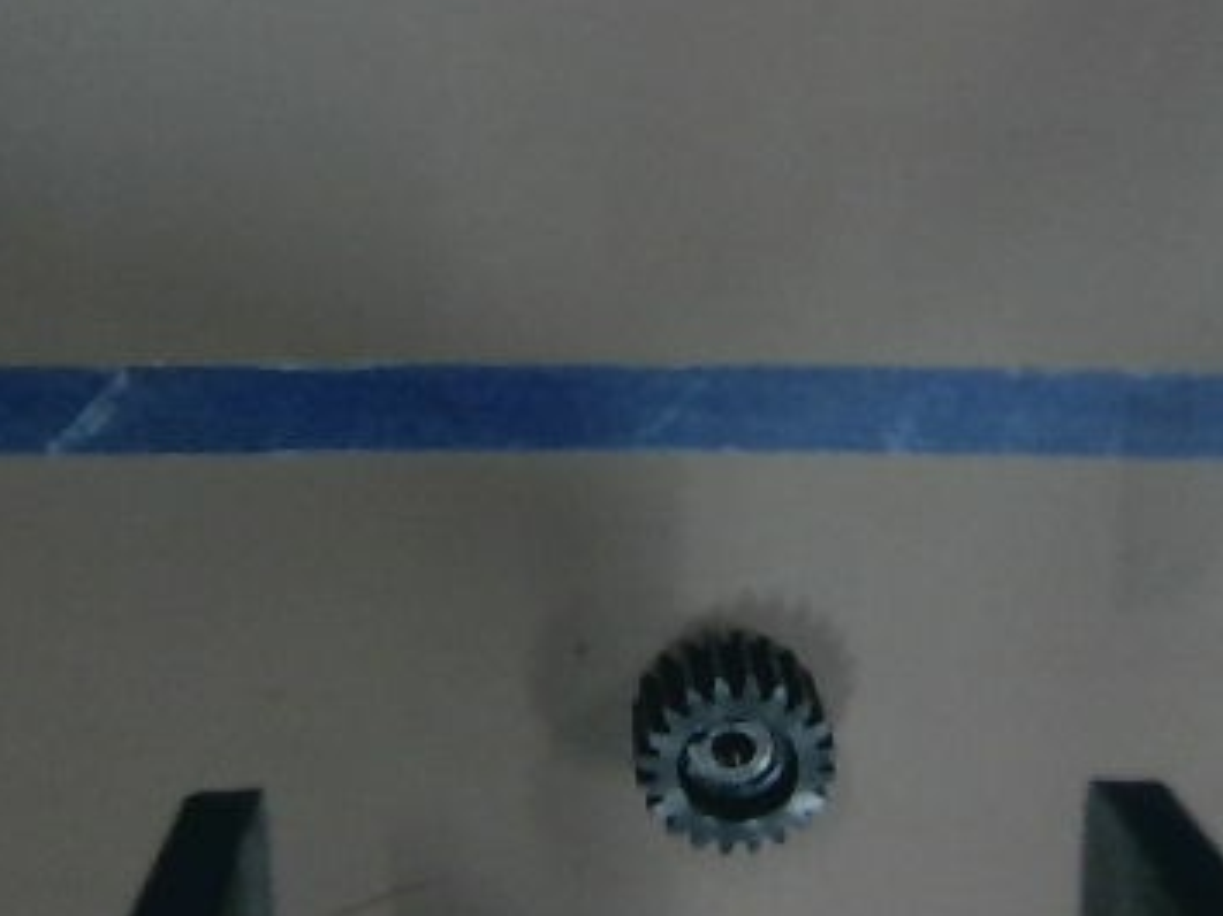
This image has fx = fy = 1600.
How much jaw opening does the bearing gear require? Report lengths in mm. Leave out the unit.
Answer:
21
